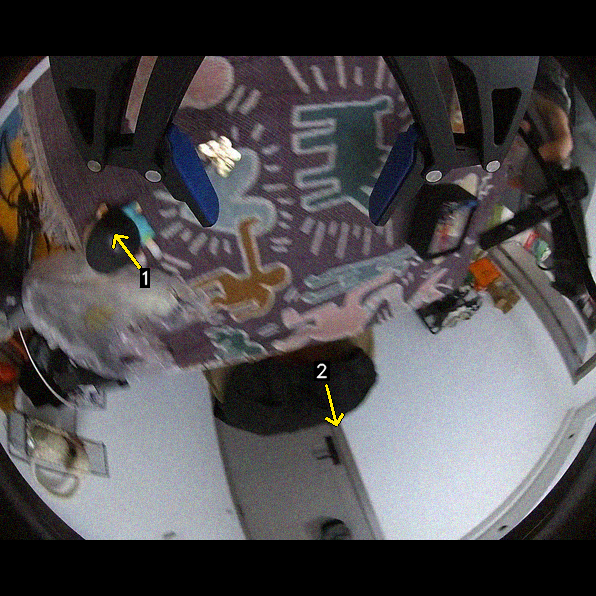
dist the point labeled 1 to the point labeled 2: 1.65 m
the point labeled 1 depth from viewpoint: 0.16 m
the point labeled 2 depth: 1.37 m
